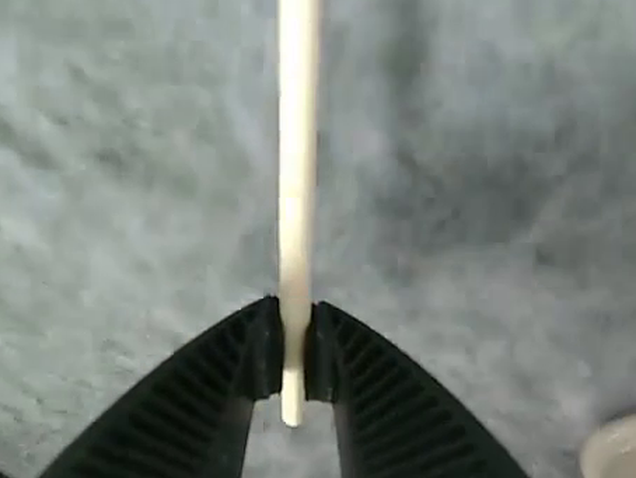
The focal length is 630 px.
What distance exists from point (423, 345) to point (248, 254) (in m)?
0.050

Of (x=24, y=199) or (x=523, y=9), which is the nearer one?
(x=523, y=9)

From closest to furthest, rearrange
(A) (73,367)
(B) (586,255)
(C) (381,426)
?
1. (C) (381,426)
2. (B) (586,255)
3. (A) (73,367)

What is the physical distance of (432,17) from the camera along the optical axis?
108 mm

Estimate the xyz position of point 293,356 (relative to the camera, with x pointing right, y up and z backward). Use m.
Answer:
(-0.005, -0.023, -0.127)

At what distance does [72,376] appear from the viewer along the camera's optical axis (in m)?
0.193

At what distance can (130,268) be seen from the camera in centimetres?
15.9

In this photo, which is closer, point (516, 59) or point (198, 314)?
point (516, 59)

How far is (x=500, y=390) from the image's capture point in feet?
0.544

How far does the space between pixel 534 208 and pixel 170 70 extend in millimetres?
77

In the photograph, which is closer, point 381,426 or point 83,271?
point 381,426

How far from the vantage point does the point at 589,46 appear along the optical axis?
0.107m

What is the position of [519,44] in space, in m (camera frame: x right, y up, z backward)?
(0.035, 0.034, -0.109)

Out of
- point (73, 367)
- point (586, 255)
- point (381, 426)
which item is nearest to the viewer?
point (381, 426)

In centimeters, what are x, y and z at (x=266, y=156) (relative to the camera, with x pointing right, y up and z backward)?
(-1.1, 1.7, -13.1)

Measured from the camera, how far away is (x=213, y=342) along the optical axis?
113 millimetres

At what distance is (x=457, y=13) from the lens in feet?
0.351

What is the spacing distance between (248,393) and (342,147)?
5.0 cm

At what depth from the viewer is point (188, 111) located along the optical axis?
12.7 centimetres

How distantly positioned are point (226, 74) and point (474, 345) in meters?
0.088

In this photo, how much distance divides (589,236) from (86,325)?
0.426ft

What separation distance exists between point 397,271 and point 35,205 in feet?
0.282

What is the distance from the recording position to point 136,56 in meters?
0.121
